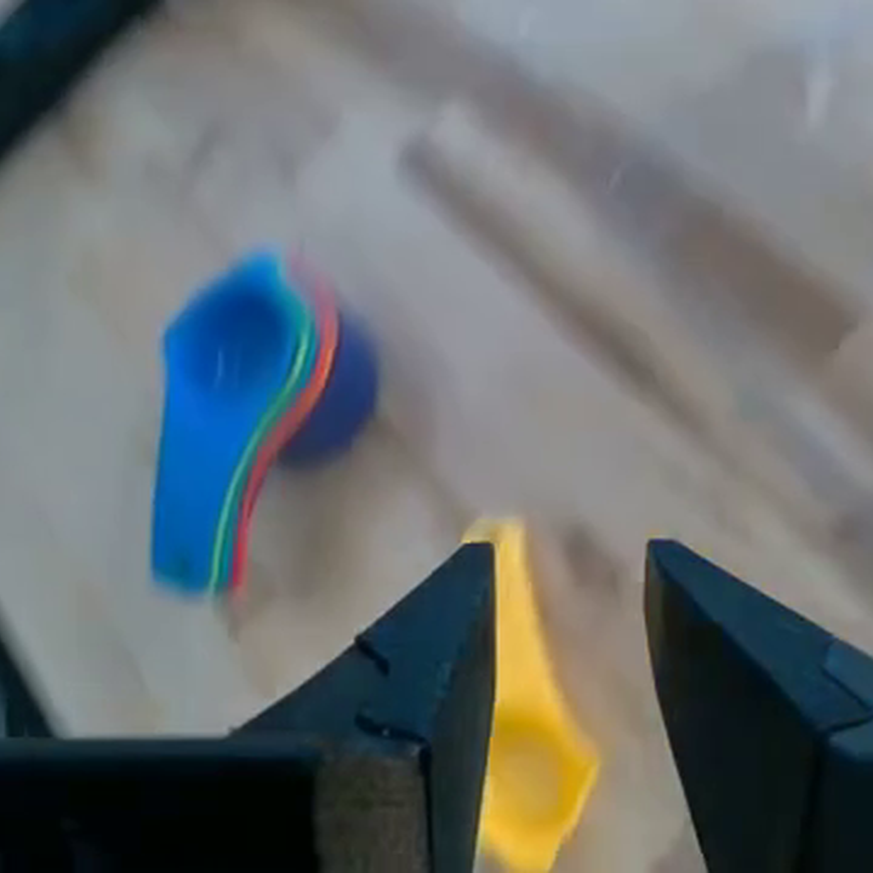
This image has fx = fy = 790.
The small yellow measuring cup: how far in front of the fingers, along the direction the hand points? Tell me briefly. Roughly 14.3 cm ahead of the tips.
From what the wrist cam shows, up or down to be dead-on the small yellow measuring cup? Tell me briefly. Direction: down.
